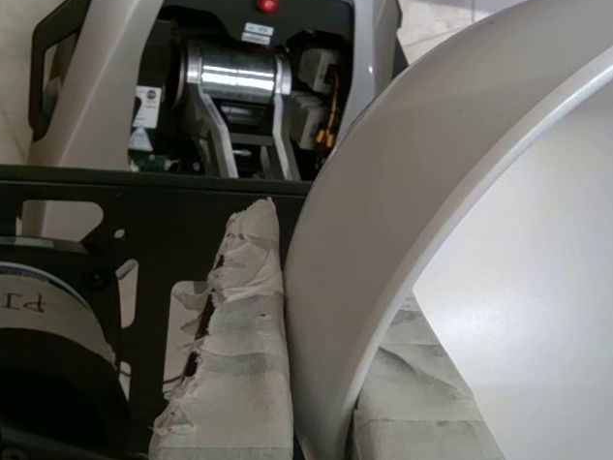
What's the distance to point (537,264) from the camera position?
18.7 centimeters
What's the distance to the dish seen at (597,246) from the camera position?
18.6 centimeters
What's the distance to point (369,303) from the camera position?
9.2 centimeters
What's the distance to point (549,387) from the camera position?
19.1 centimeters
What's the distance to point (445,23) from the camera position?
121.6 centimeters
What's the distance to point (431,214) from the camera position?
8.8 centimeters
